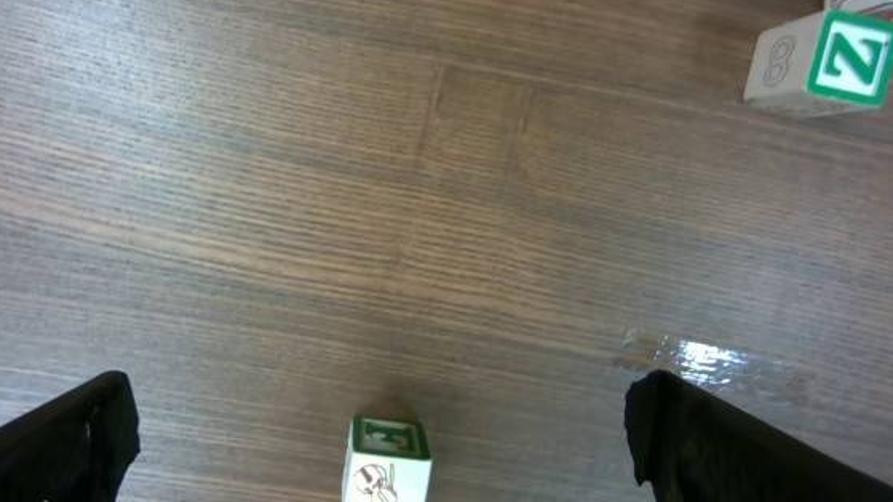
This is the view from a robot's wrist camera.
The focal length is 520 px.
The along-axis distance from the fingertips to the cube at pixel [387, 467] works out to 6 centimetres.
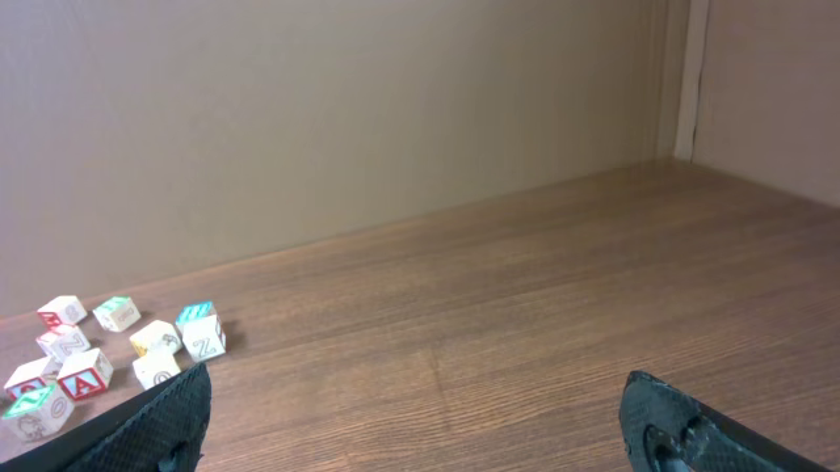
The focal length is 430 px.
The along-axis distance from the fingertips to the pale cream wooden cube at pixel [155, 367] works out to 22 centimetres.
